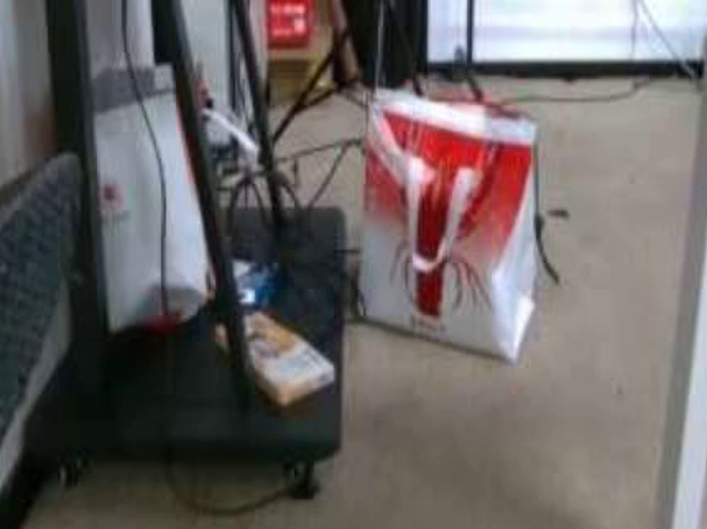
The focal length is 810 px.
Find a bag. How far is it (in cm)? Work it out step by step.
Location: (451, 196)
Opposite edges: (364, 222), (533, 229)
Size in the image = √((533 - 364)² + (229 - 222)²) = 169 px
Physical size ≈ 29.2 cm
Depth = focal length · physical size / size in the image = 810 · 29.2 / 169 = 140.0 cm
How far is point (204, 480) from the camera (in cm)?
112.2
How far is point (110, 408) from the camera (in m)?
1.112
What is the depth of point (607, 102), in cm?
271.0
